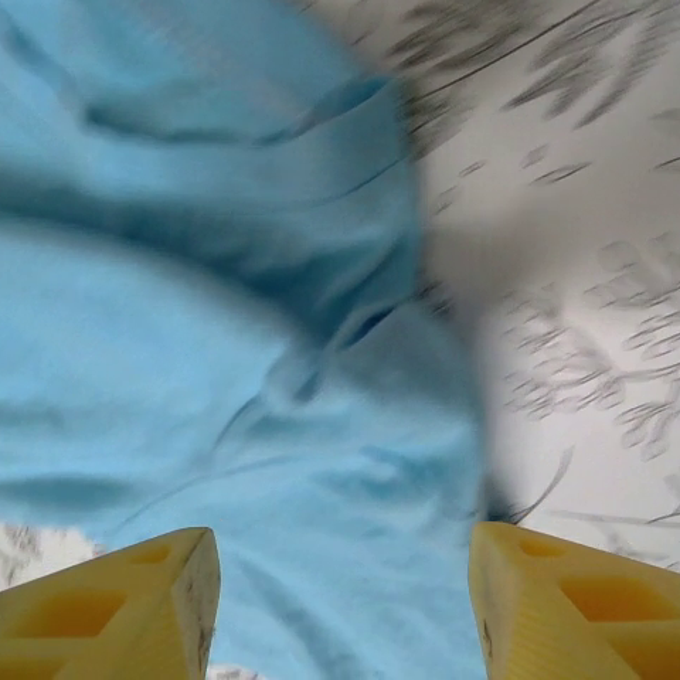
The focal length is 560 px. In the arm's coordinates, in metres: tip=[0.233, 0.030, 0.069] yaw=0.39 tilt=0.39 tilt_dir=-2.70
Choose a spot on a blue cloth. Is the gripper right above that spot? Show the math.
Blue cloth: at (157, 333)
Spot straight below the gripper: (412, 411)
Gap right in the image ≈ -0.072 m
Gap up in the image ≈ 0.008 m
Image right, in the arm's axes = (cos(yaw), sin(yaw)) = (cos(0.39), sin(0.39)) = (0.925, 0.380)
Image up, in the arm's axes = (-sin(yaw), cos(yaw)) = (-0.380, 0.925)
Move = gap right * image right + gap up * image up = -0.072 * (0.925, 0.380) + 0.008 * (-0.380, 0.925) = (-0.070, -0.020) m
Target = tip + move = (0.233, 0.030) + (-0.070, -0.020) = (0.163, 0.010) m
Length of the move = sqrt((-0.070)^2 + (-0.020)^2) = 0.073 m
Lined up (within 0.02 m)? 0.073 >= 0.02, so no
